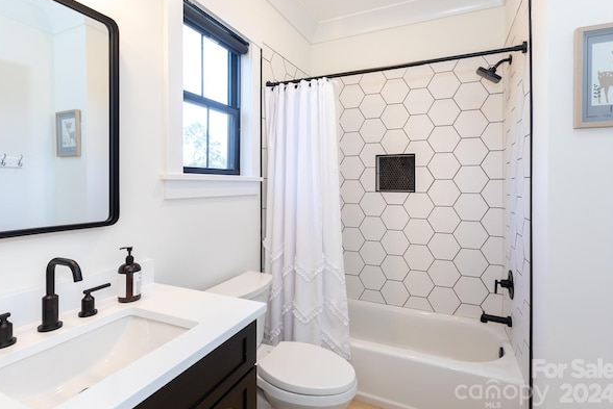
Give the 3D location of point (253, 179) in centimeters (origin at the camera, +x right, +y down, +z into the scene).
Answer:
(-31, -15, 186)

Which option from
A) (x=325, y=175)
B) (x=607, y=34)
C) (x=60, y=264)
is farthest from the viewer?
(x=325, y=175)

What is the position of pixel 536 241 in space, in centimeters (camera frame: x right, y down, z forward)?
(101, 16, 139)

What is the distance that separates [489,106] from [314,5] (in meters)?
1.45

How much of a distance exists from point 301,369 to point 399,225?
1.38 m

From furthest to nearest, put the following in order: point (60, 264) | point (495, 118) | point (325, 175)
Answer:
point (495, 118), point (325, 175), point (60, 264)

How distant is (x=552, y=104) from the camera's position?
3.97 ft

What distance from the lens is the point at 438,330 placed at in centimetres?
230

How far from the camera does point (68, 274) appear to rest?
3.29 ft

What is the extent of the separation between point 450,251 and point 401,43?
162 cm

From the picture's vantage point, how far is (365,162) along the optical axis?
2.51 m

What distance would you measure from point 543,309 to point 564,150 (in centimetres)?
64

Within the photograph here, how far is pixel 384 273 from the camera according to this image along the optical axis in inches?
98.2

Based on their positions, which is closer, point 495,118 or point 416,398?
point 416,398

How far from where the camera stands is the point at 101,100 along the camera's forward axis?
1071 millimetres

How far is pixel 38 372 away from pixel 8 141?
0.61 m

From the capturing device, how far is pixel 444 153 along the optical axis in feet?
7.48

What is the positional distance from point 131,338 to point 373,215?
6.19ft

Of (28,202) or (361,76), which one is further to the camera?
(361,76)

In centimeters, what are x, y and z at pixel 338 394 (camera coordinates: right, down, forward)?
(13, 78, 131)

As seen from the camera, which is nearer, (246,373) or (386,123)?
(246,373)

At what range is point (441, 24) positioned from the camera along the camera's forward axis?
7.49ft

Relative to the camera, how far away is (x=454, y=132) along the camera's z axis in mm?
2247
